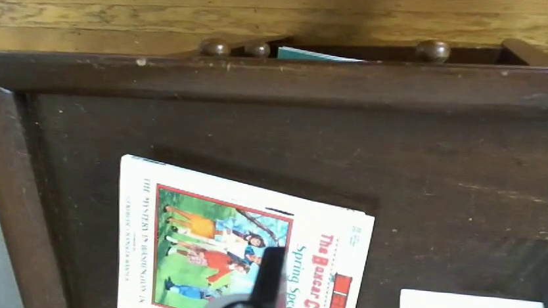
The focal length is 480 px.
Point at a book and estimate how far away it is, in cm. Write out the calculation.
Position in the image: (202, 222)
Edges: (119, 231), (358, 290)
Span in pixels = sqrt((358 - 119)**2 + (290 - 231)**2) = 246 px
True span ~ 20.8 cm
Distance from the camera = focal length * true span / span in pixels = 480 * 20.8 / 246 = 40.6 cm
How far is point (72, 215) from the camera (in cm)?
42.6
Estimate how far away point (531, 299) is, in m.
0.35
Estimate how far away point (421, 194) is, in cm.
34.2
